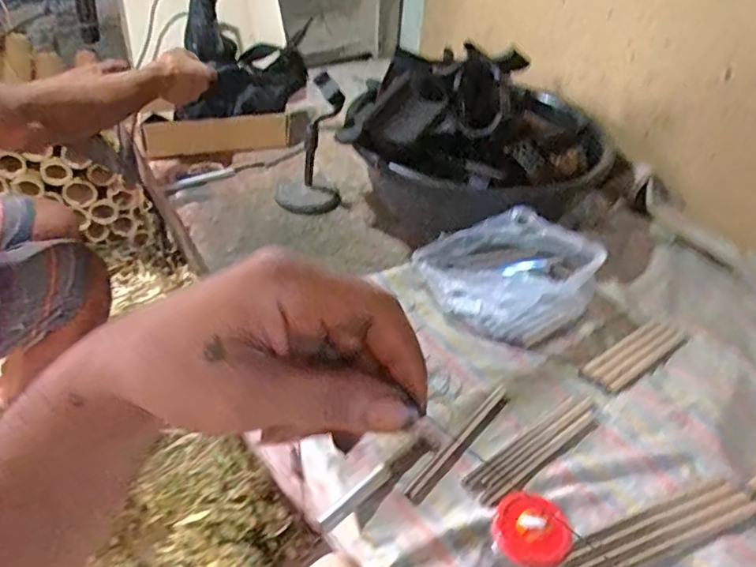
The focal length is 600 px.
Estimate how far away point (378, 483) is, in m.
0.617
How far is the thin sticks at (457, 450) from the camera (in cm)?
67.1
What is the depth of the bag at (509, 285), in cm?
83.0
